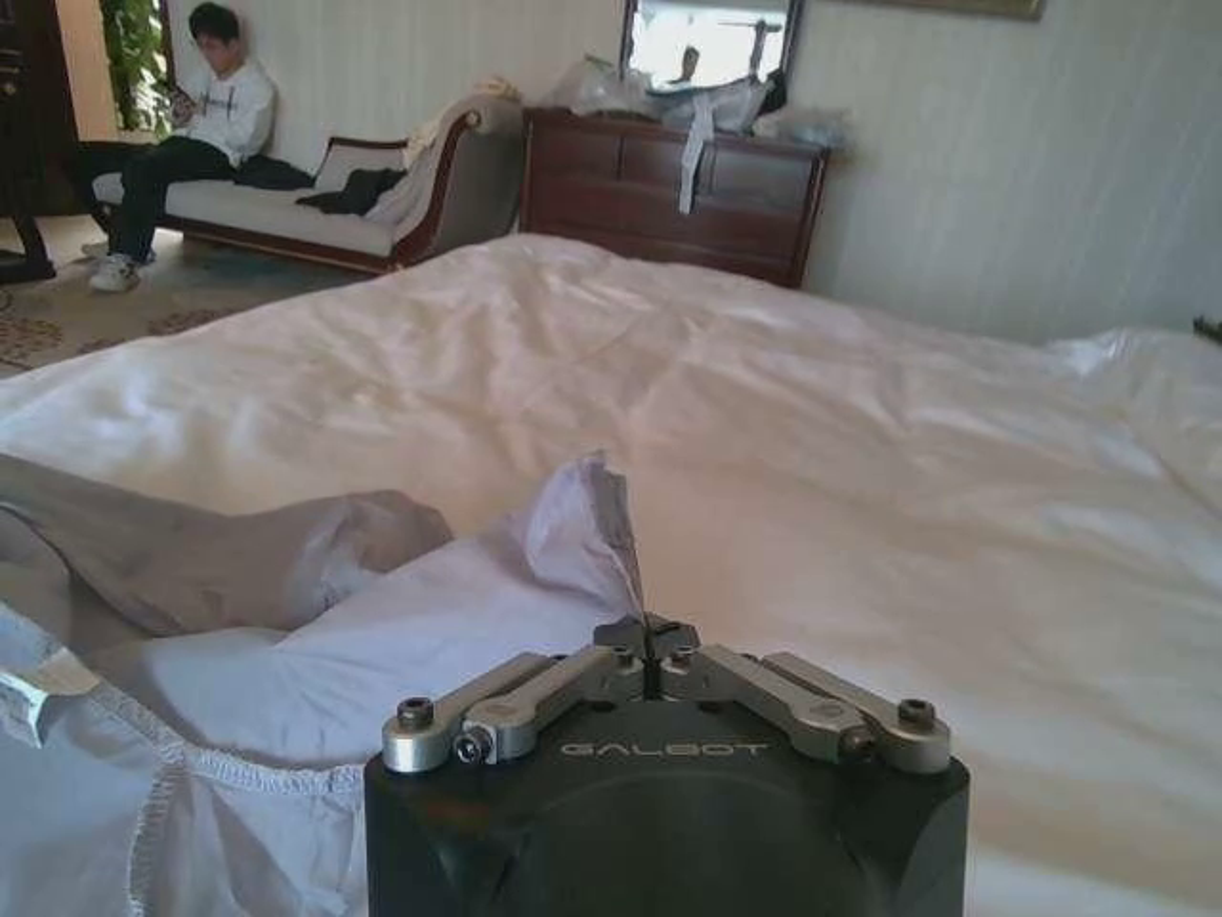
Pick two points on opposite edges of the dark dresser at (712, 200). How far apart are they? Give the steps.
True size ≈ 113.2 cm
Opposite edges: (527, 167), (813, 219)
Size in the image = sqrt((813 - 527)^2 + (219 - 167)^2) = 291 px
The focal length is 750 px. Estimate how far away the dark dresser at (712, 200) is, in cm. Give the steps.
Distance from the camera = focal length * true size / size in the image = 750 * 113.2 / 291 = 291.8 cm
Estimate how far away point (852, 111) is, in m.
2.981
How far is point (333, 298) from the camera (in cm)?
95.9
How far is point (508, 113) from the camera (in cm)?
282.4
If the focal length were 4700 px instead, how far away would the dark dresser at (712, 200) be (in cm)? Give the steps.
Distance from the camera = focal length * true size / size in the image = 4700 * 113.2 / 291 = 1828.3 cm
